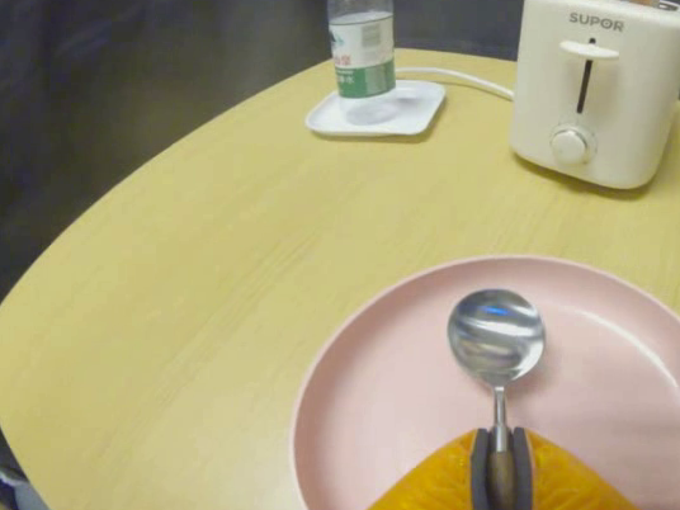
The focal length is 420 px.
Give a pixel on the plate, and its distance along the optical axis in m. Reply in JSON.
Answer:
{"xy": [662, 433], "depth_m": 0.140}

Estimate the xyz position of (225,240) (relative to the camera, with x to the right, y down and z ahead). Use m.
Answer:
(-0.101, -0.014, 0.349)

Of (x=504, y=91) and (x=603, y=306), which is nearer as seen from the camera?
(x=603, y=306)

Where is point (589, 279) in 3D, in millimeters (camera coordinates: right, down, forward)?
(140, 16, 205)

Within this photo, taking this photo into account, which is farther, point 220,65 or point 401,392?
point 220,65

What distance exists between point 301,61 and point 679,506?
1025mm

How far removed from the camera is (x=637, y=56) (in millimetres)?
191

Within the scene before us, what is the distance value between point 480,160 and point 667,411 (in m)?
0.29

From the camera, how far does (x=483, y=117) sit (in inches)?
16.27

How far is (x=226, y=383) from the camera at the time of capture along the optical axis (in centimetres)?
24.6

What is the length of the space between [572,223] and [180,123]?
2.935 ft

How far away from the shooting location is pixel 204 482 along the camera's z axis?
7.92 inches

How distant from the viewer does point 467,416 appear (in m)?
0.18

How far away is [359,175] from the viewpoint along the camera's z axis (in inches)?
14.73

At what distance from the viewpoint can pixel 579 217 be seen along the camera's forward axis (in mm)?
274

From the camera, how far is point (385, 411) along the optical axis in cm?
19.7

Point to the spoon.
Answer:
(497, 345)

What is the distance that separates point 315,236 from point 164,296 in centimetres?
14.0

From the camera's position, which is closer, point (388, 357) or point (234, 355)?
point (388, 357)
